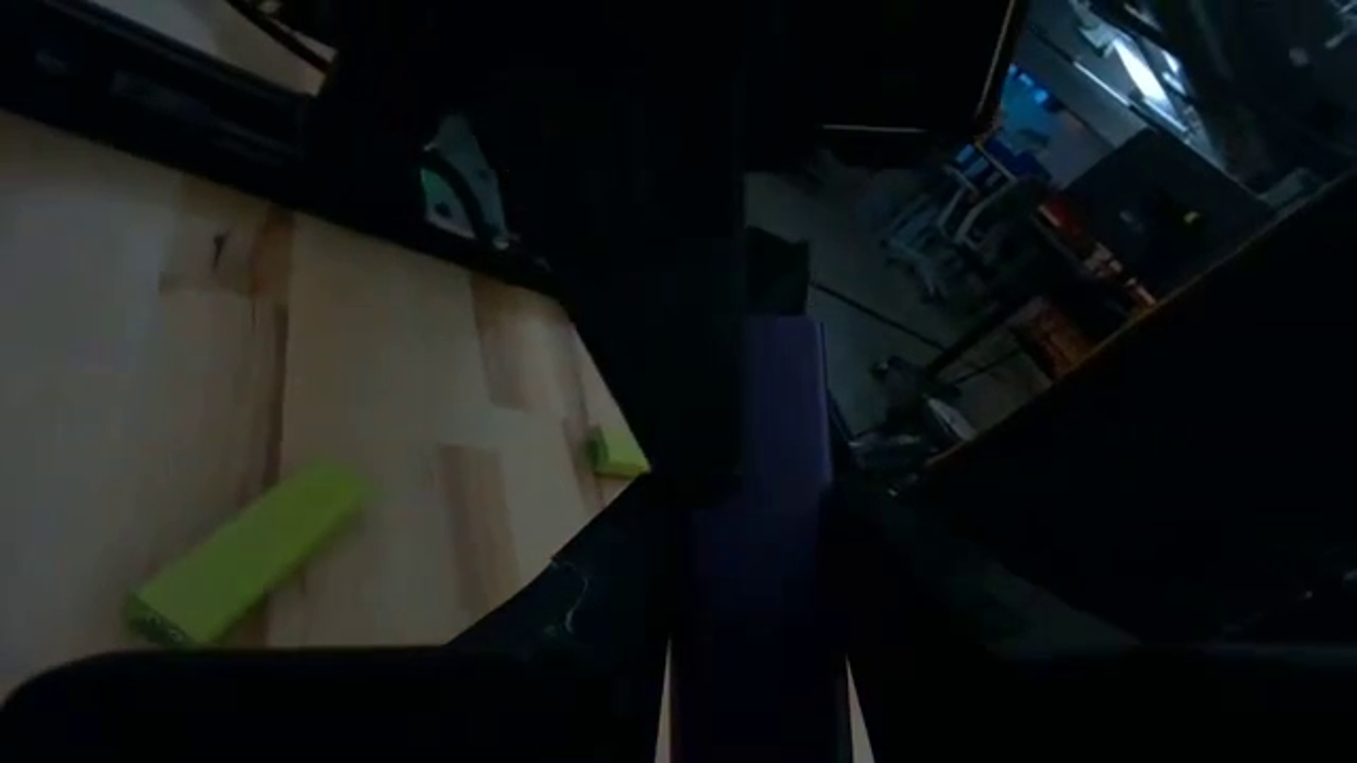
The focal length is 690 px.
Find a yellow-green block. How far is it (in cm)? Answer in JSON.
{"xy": [215, 583], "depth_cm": 20.4}
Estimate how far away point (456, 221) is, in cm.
38.5
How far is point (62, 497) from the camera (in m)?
0.204
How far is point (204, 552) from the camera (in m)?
0.207
